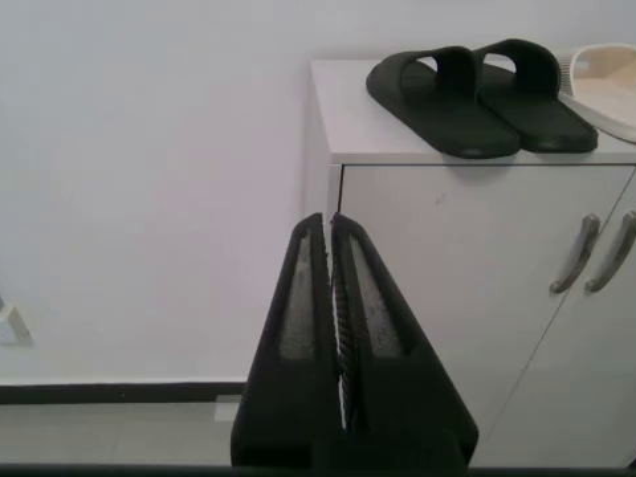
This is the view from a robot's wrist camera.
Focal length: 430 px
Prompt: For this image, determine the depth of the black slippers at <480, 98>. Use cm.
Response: The camera sees the black slippers at <480, 98> at a depth of 46.0 cm.

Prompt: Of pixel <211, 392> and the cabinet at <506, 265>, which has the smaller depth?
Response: Between the cabinet at <506, 265> and pixel <211, 392>, the nearer to the camera turns out to be the cabinet at <506, 265>.

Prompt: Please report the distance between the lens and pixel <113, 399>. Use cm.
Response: The z-distance from the camera to pixel <113, 399> is 100.8 cm.

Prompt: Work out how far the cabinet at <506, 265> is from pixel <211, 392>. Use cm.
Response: The cabinet at <506, 265> and pixel <211, 392> sit about 80.2 cm from each other.

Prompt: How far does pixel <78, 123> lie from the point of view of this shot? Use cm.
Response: The depth of pixel <78, 123> is 63.8 cm.

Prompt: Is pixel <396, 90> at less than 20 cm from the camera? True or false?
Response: false

